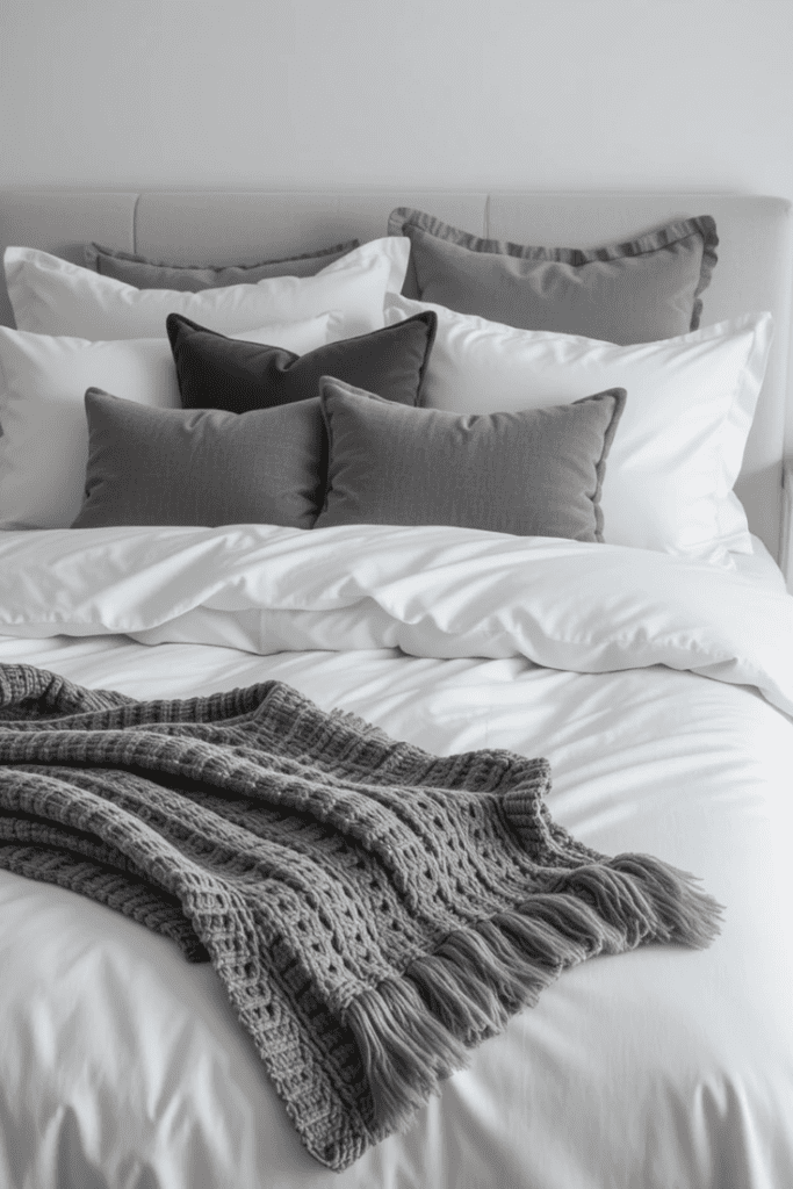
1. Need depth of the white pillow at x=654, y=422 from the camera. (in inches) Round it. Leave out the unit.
123
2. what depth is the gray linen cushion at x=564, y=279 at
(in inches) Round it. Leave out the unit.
133
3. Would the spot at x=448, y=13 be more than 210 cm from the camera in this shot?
yes
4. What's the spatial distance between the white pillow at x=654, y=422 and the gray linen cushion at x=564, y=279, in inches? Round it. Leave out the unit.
16
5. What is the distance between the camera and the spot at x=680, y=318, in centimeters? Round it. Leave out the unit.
336
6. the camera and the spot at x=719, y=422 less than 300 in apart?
yes
